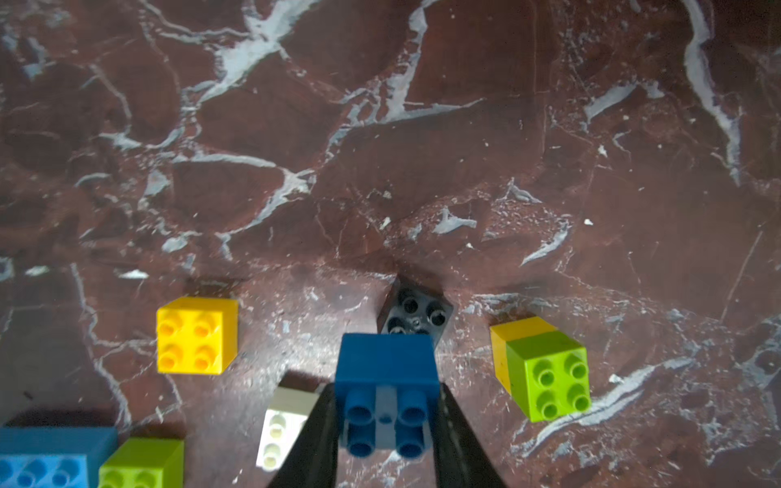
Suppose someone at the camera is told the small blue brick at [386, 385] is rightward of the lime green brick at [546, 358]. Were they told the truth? no
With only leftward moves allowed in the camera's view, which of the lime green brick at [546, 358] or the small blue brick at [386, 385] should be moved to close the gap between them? the lime green brick
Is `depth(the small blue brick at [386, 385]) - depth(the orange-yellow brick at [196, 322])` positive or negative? negative
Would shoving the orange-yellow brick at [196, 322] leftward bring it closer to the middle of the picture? no
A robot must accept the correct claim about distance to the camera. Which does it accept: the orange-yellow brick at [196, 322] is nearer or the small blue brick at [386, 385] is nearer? the small blue brick is nearer
